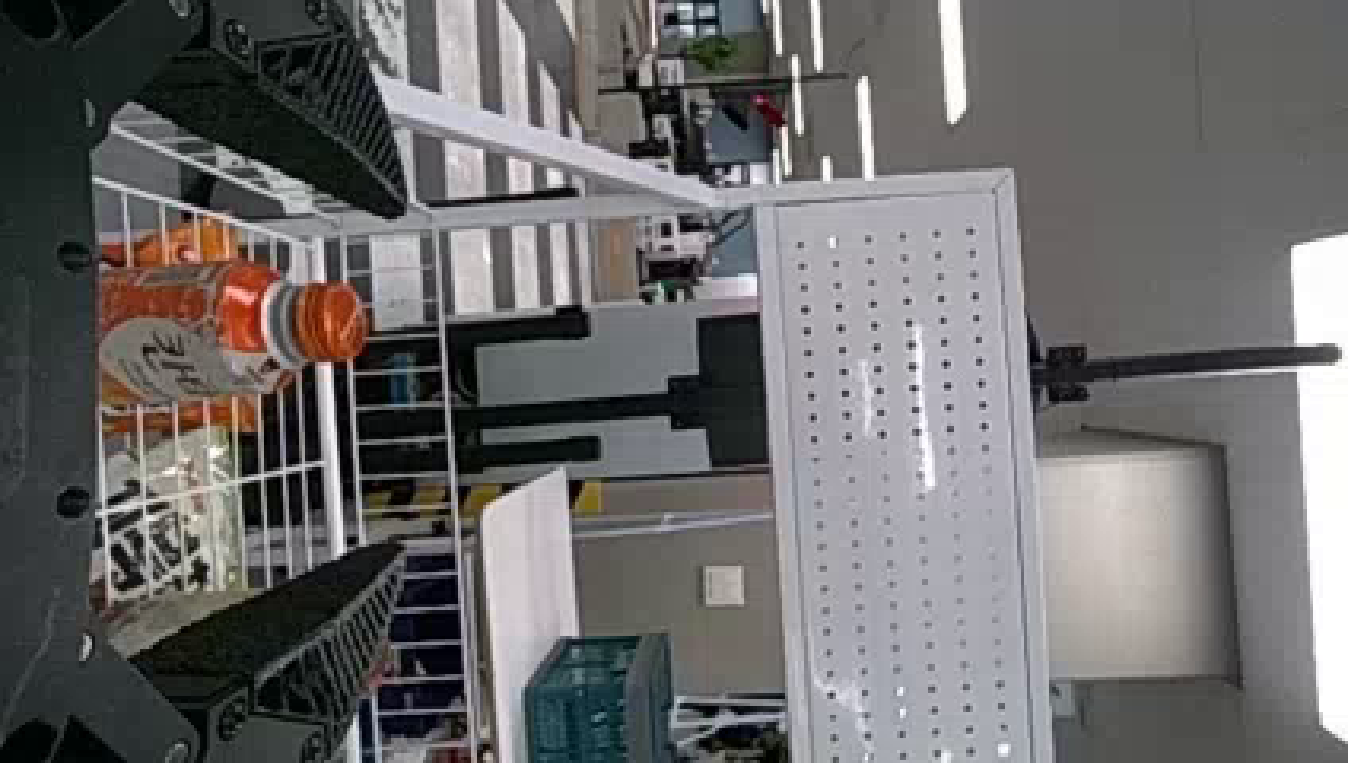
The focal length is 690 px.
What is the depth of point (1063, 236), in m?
2.814
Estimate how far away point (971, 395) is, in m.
0.504
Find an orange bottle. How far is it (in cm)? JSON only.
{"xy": [211, 329], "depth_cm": 29.9}
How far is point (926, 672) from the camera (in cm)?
50.6
